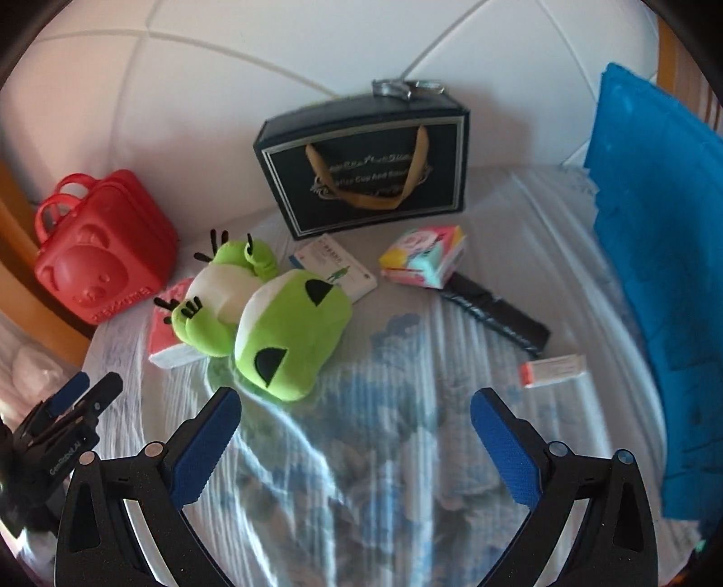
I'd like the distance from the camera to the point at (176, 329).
Depth: 25.3 centimetres.
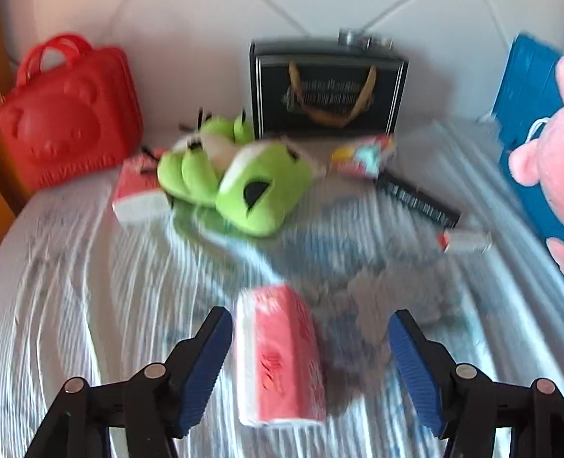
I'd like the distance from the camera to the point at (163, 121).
Depth: 59.4 centimetres.
